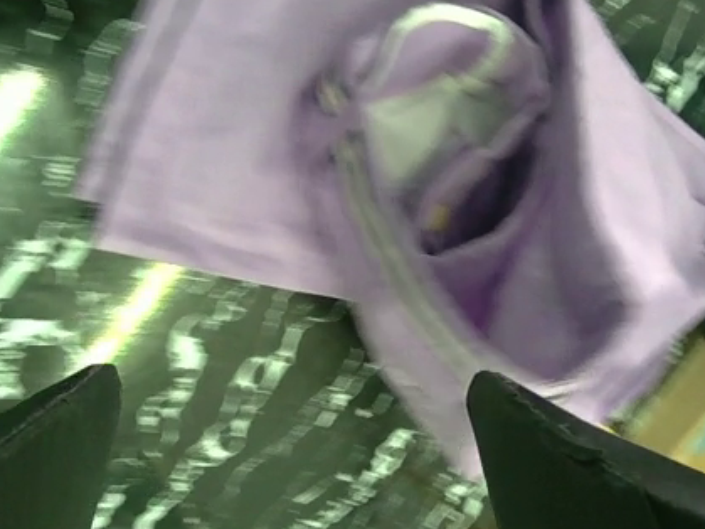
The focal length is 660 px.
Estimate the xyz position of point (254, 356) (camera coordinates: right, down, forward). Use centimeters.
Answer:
(-5.6, 5.2, 36.8)

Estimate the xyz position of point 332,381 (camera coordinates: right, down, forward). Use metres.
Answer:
(-0.014, 0.075, 0.420)

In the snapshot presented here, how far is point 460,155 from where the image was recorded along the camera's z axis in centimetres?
35.3

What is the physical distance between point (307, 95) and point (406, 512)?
39.5 centimetres

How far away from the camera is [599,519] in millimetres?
86

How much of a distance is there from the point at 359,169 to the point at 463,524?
1.524ft

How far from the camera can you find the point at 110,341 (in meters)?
0.305

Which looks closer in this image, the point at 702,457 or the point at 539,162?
the point at 539,162

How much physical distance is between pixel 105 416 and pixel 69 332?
173 mm

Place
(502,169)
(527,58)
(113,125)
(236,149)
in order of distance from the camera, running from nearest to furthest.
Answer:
(113,125) → (236,149) → (527,58) → (502,169)

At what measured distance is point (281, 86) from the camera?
0.978ft

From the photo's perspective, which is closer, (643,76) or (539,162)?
(539,162)

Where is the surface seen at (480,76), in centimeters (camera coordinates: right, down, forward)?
(6.2, -9.2, 33.0)

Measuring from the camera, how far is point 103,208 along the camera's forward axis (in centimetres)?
27.3

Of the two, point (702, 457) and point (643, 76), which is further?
point (702, 457)

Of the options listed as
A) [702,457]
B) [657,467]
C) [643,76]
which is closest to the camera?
[657,467]

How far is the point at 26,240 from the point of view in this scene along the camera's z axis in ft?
0.848

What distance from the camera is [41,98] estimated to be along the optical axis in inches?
9.39

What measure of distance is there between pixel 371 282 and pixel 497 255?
78 millimetres

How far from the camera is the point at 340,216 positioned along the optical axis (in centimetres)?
32.7

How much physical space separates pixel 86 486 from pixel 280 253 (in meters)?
0.220

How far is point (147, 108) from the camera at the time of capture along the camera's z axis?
0.265 m

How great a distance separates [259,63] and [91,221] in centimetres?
10.0
